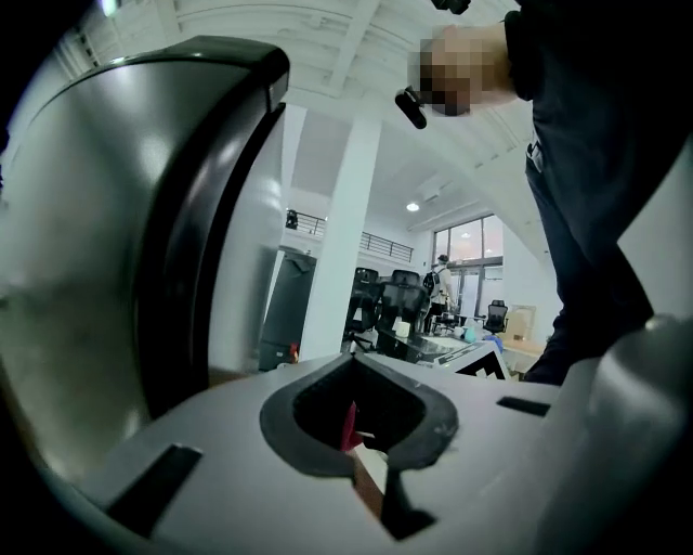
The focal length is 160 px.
Need to know the nearer one: the point at (358, 291) or the point at (408, 358). Reply in plain English.
Answer:
That would be the point at (408, 358).
Where along the depth axis is the point at (358, 348), counting from the camera, in feet? Reply in plain English.
Answer:
Depth: 7.4 ft.
Which one is deeper in the image, the point at (435, 149) or the point at (347, 243)? Reply in plain English.
Answer:
The point at (435, 149) is the more distant one.
How far does the point at (367, 315) lie from the point of view of this shot, in feet? Reply in plain English.
Answer:
Its depth is about 7.0 ft.
